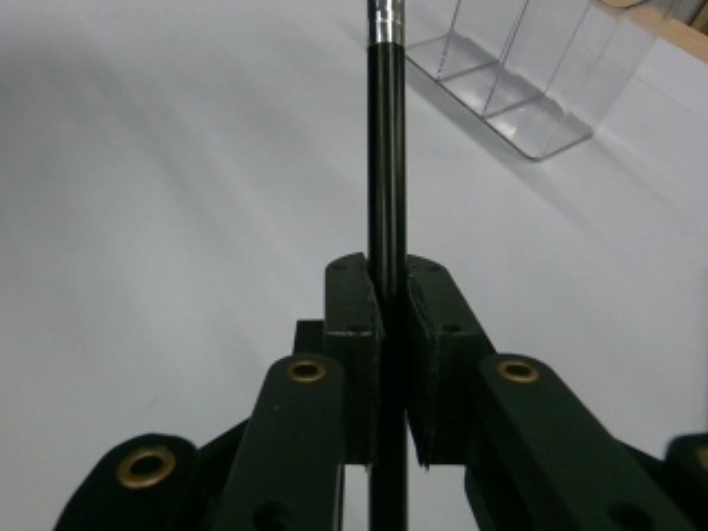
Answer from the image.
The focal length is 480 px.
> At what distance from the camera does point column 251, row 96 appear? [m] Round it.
0.28
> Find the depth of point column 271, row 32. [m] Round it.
0.32
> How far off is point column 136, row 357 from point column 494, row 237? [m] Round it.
0.17
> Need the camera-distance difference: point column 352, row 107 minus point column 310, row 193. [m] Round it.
0.04
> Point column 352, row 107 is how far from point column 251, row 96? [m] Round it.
0.06
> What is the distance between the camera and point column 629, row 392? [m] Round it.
0.19
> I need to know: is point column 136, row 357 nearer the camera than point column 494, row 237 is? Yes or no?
Yes
